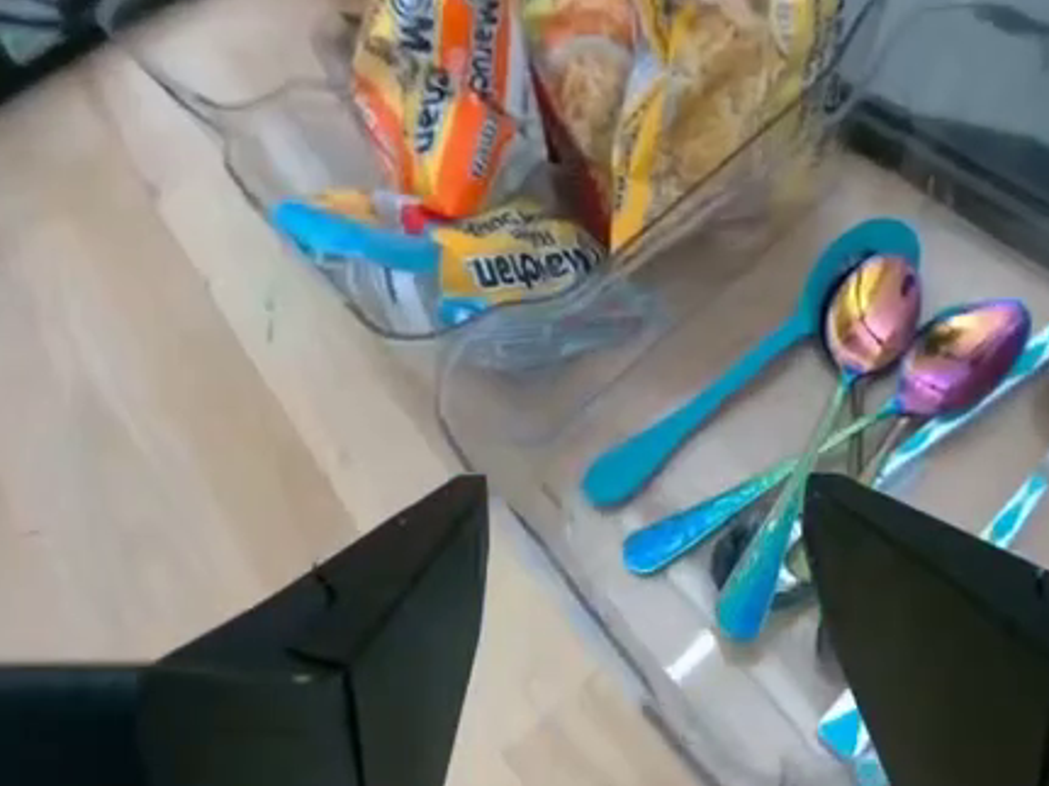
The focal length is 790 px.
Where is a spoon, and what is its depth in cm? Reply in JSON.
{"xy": [626, 466], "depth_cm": 32.4}
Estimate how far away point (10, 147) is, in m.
0.558
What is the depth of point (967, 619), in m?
0.069
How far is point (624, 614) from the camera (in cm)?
29.6
